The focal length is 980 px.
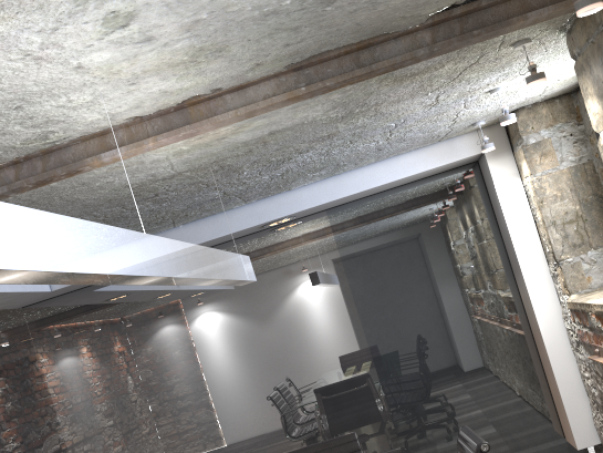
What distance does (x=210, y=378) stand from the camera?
6200mm

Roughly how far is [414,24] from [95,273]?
4.73 feet

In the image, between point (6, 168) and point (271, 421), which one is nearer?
point (6, 168)

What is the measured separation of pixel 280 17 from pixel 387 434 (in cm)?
407

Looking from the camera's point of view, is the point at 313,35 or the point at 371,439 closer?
the point at 313,35

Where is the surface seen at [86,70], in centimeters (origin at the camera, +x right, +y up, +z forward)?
(-52, 37, 243)

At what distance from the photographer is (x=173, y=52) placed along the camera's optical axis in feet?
8.22

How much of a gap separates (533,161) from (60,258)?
4.04 meters

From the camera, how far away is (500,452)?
5.98m

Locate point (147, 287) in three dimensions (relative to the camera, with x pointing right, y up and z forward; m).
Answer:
(-0.98, -0.39, 6.27)

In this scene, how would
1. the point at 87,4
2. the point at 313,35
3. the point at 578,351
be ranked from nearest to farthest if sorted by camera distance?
the point at 87,4 → the point at 313,35 → the point at 578,351

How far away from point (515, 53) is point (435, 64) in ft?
1.43

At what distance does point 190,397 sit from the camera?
6203 mm

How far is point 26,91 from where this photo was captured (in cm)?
244

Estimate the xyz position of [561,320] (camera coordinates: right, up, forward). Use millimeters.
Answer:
(1510, -545, 5627)

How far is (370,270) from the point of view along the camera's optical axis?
613 cm

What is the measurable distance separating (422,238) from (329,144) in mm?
1674

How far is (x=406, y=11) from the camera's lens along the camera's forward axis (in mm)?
2791

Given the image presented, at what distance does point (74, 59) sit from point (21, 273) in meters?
0.88

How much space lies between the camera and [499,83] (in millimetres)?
4422

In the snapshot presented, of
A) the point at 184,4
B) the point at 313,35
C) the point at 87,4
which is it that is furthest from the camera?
the point at 313,35

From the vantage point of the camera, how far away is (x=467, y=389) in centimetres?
602
